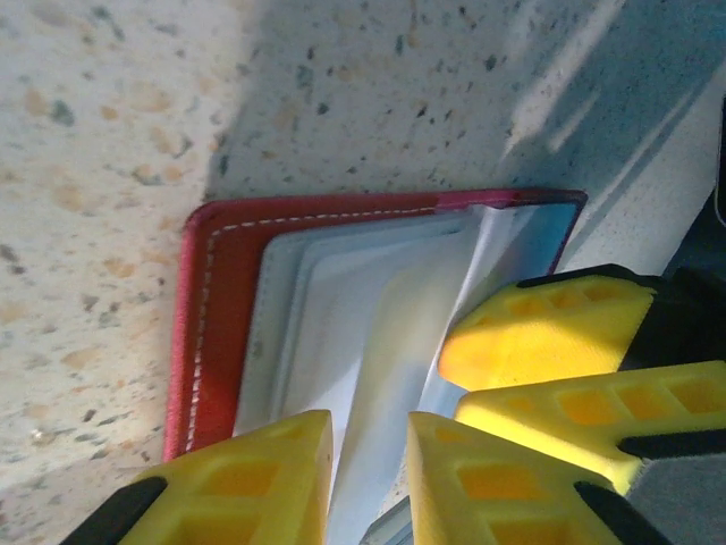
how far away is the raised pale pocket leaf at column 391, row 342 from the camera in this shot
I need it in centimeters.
About 11.7 cm.
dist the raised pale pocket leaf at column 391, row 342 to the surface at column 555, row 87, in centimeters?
About 8.5 cm.
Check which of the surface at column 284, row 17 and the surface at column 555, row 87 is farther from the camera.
The surface at column 555, row 87.
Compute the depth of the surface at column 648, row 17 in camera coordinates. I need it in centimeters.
About 14.5 cm.
